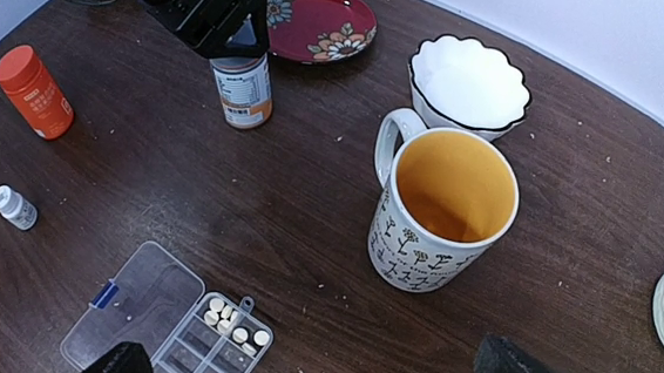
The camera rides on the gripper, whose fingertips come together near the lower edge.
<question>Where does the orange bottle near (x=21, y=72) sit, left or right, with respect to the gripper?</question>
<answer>left</answer>
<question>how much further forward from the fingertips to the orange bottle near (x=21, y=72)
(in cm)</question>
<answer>26.5</answer>
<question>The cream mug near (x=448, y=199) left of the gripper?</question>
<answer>no</answer>
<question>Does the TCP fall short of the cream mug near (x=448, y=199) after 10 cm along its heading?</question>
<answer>yes</answer>
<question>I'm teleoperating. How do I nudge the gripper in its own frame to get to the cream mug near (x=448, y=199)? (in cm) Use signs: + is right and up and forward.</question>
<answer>[11.2, -6.8, 20.4]</answer>
